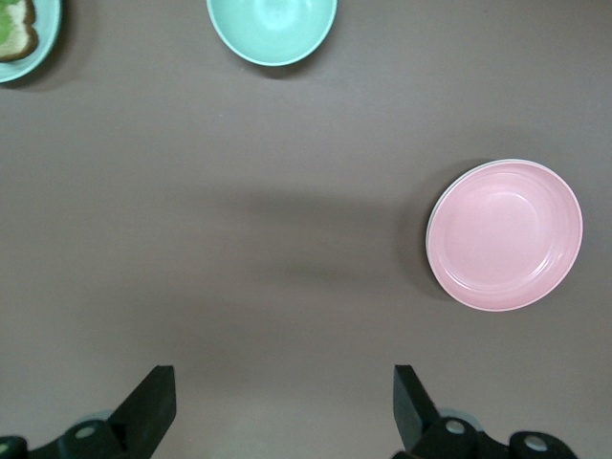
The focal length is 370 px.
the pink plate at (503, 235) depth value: 0.487 metres
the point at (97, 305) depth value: 0.534 metres
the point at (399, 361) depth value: 0.548 metres
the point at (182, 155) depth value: 0.476 metres
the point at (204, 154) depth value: 0.475 metres
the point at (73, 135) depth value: 0.471 metres
